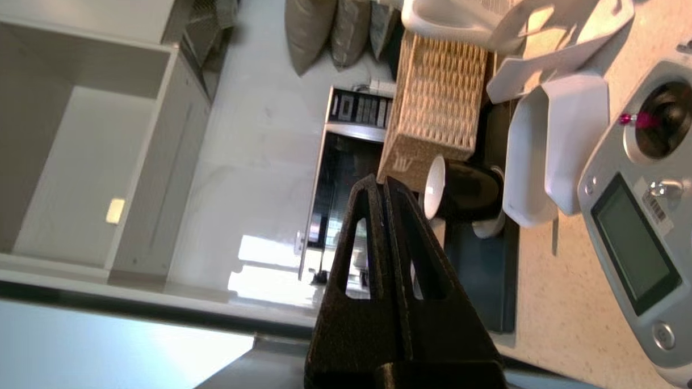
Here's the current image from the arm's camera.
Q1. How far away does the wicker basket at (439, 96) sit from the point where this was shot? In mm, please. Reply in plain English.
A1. The estimated depth of the wicker basket at (439, 96) from the camera is 654 millimetres.

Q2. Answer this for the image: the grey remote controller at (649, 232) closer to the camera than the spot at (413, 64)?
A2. Yes.

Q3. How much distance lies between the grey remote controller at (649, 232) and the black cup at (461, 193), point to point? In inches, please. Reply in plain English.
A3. The real-world distance between the grey remote controller at (649, 232) and the black cup at (461, 193) is approximately 11.2 inches.

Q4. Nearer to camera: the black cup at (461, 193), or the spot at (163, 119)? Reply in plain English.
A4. From the camera's viewpoint, the closer of the black cup at (461, 193) and the spot at (163, 119) is the black cup at (461, 193).

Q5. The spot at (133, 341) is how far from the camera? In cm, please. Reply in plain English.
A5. The depth of the spot at (133, 341) is 58.1 centimetres.

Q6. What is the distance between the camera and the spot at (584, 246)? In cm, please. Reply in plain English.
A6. From where the picture was taken, the spot at (584, 246) is about 35.8 centimetres away.

